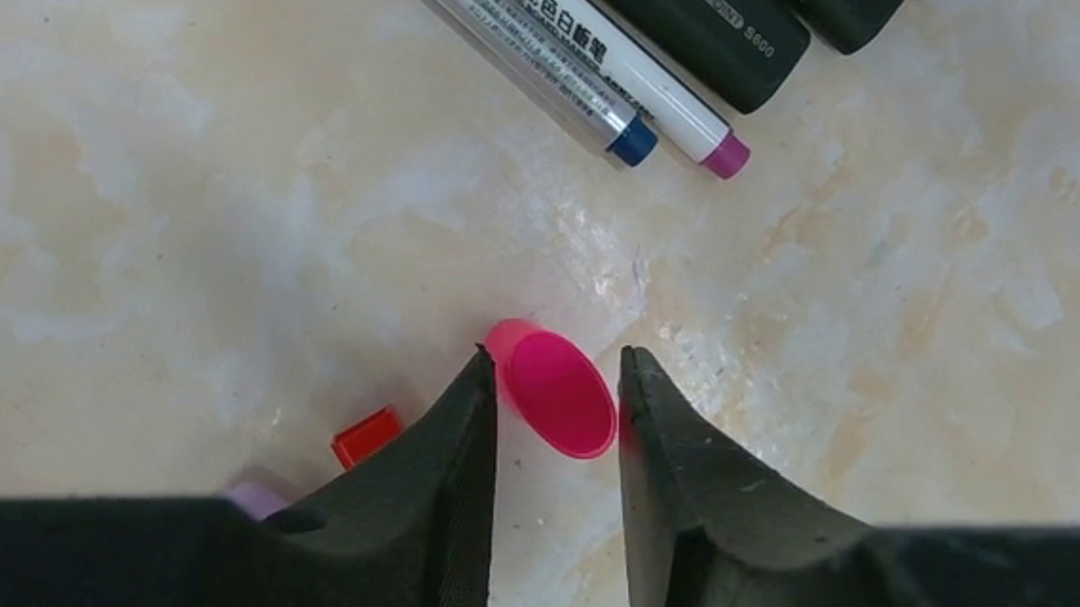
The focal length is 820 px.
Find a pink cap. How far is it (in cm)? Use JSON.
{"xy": [553, 386], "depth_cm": 14.5}
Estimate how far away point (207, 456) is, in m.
0.162
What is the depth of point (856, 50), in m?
0.186
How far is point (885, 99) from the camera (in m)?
0.195
